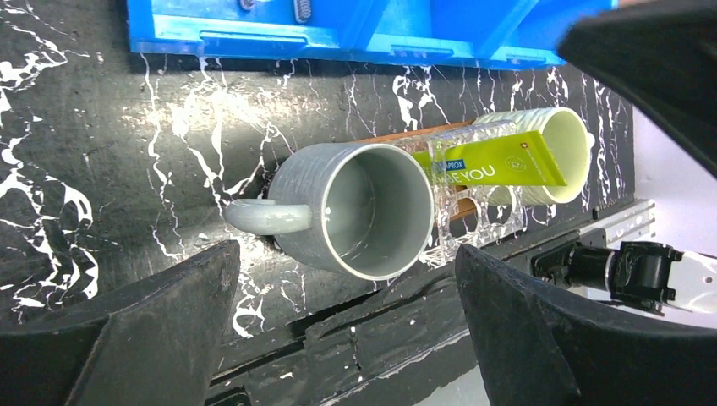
Prompt: From the camera's viewpoint, is pixel <435, 176> closer in than the grey mug at <363, 211>? Reply YES or NO.
Response: YES.

Prompt: Does the camera see pixel <270, 255> from a shorter distance than pixel <467, 74>? Reply YES or NO.
Response: YES.

Prompt: What's the straight distance from the grey mug at <363, 211> over to pixel <435, 176>?
Response: 7.8 cm.

Prompt: distance from camera to pixel <60, 164>?
Response: 24.1 cm.

Prompt: Is it the case that pixel <621, 144> is closer to the camera than pixel <278, 132>? Reply YES or NO.
Response: NO.

